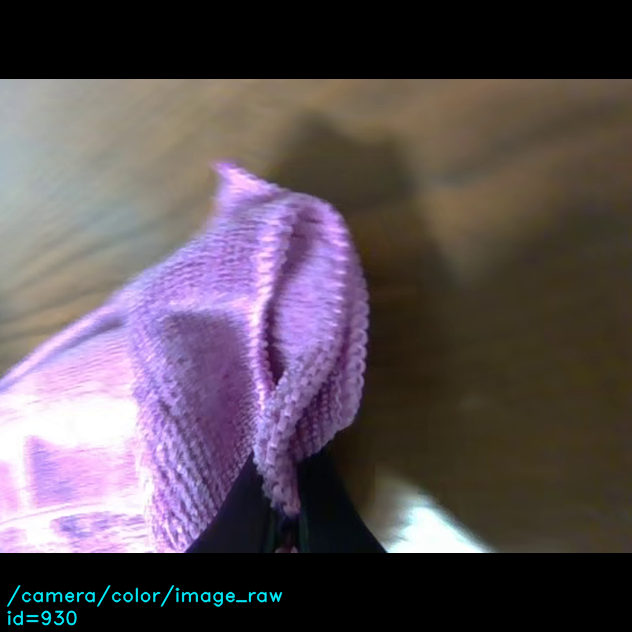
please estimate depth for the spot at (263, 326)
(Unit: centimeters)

about 11.3 centimeters

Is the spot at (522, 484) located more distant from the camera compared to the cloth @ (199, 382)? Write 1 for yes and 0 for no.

0

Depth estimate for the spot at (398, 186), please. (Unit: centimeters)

about 10.5 centimeters

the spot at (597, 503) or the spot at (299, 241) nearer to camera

the spot at (597, 503)

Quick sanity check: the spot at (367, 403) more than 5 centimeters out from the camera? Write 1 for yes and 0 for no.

1

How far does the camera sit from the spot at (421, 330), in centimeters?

about 10.2 centimeters

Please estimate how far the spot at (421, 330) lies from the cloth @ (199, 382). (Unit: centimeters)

about 6.1 centimeters

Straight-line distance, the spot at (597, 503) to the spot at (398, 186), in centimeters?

about 7.8 centimeters

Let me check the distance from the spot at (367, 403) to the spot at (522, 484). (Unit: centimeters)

about 3.7 centimeters

